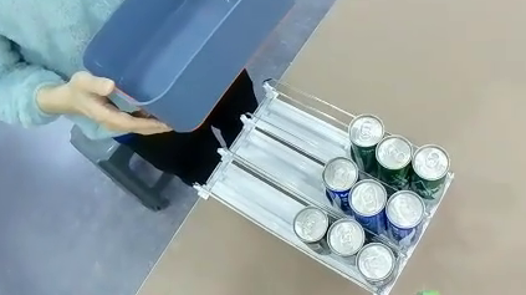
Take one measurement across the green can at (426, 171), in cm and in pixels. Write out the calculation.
Physical size ≈ 4.8 cm
Opposite edges: (413, 168), (447, 176)
Size in the image = √((447 - 413)² + (176 - 168)²) = 35 px
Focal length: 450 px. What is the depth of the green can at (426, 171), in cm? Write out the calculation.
Distance from the camera = focal length · physical size / size in the image = 450 · 4.8 / 35 = 61.7 cm
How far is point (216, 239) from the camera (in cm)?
77.4
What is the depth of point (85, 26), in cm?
61.1
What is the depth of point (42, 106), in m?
0.589
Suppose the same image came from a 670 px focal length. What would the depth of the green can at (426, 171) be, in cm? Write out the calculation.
Distance from the camera = focal length · physical size / size in the image = 670 · 4.8 / 35 = 91.9 cm
